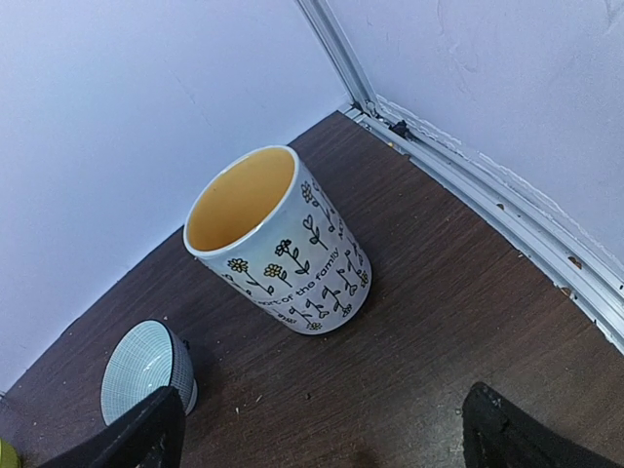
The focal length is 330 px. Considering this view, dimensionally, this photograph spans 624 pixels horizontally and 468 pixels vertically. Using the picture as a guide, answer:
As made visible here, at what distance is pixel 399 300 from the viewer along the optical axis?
23.4cm

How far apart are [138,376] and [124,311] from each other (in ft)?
0.62

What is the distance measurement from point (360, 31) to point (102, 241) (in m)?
0.51

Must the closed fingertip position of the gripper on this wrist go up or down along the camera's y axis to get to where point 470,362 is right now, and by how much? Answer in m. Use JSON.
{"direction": "down", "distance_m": 0.027}

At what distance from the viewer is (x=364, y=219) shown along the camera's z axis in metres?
0.30

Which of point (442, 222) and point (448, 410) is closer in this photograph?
point (448, 410)

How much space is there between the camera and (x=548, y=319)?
168mm

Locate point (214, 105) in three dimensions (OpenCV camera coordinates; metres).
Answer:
(-0.146, -0.178, 0.430)

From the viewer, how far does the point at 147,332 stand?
0.901ft

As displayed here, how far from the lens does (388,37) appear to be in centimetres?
31.1

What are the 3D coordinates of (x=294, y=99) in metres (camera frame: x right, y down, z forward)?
(-0.033, -0.195, 0.465)

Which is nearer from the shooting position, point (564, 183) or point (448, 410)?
point (448, 410)

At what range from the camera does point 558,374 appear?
0.15 meters

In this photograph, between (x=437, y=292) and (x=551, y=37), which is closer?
(x=551, y=37)

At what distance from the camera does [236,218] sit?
23.3 cm

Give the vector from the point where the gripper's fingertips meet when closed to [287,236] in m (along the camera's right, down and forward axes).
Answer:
(-0.017, -0.052, 0.082)

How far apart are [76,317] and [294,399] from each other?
0.56 meters

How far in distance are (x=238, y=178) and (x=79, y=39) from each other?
13.80 inches

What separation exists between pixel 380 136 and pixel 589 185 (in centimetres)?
26.5

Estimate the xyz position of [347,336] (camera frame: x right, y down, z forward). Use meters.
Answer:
(0.023, 0.078, 0.236)

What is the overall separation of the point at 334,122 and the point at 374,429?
379 millimetres

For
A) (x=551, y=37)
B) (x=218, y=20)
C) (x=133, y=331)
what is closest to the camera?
(x=551, y=37)

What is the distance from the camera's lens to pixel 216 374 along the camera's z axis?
0.27 metres

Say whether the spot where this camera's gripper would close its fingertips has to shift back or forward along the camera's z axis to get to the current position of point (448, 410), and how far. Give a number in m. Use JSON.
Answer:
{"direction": "forward", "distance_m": 0.077}

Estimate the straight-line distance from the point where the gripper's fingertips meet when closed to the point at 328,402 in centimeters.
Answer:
13.5

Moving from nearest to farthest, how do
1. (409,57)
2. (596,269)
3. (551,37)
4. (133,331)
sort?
(551,37) → (596,269) → (133,331) → (409,57)

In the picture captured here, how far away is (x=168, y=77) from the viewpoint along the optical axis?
38.6 cm
